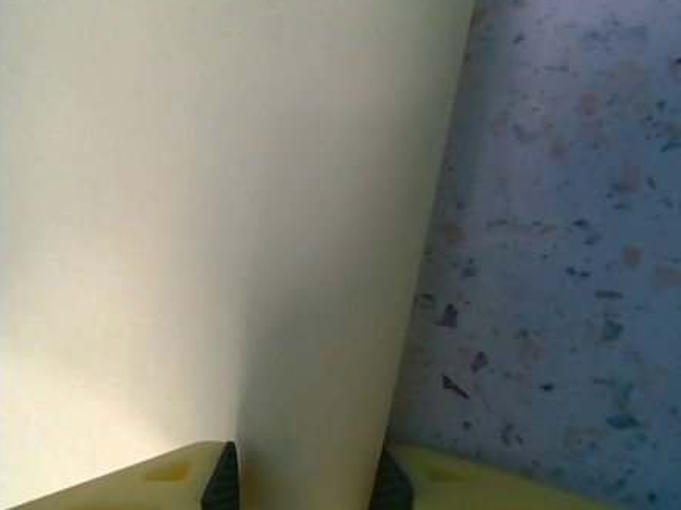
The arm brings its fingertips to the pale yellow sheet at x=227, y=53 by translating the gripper 0.012 metres left, 0.058 metres up and 0.027 metres forward.
